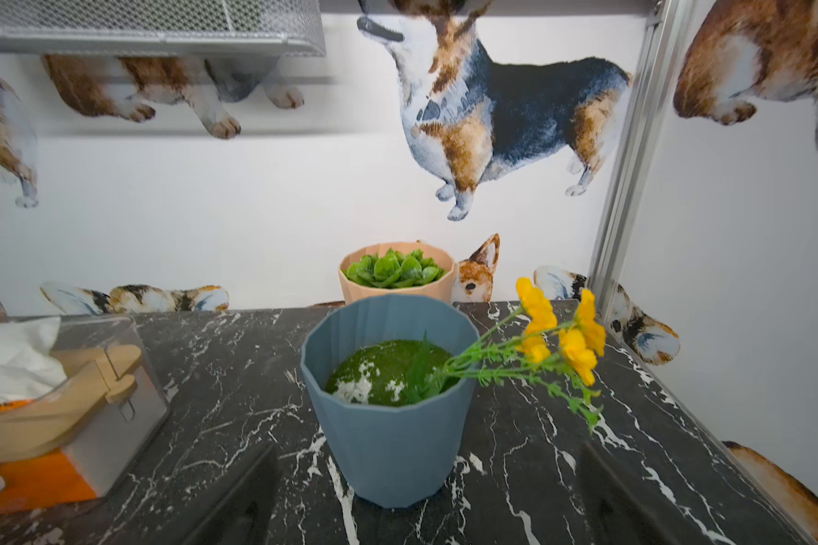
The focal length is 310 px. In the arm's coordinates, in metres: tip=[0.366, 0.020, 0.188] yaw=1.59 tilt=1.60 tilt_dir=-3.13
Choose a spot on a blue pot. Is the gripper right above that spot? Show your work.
Blue pot: at (390, 415)
Where the gripper would land: below the picture
Offset right in the picture ≈ -0.025 m
Offset up in the picture ≈ 0.072 m
Picture right, in the arm's axes = (cos(yaw), sin(yaw)) = (cos(1.59), sin(1.59)) = (-0.019, 1.000)
Picture up, in the arm's axes = (-sin(yaw), cos(yaw)) = (-1.000, -0.019)
Move = offset right × picture right + offset up × picture up = -0.025 × (-0.019, 1.000) + 0.072 × (-1.000, -0.019) = (-0.072, -0.026) m
New position = tip + move = (0.366, 0.020) + (-0.072, -0.026) = (0.294, -0.006) m
Distance to move = √((-0.072)² + (-0.026)²) = 0.077 m
Lined up (within 0.02 m)? 0.077 ≥ 0.02, so no
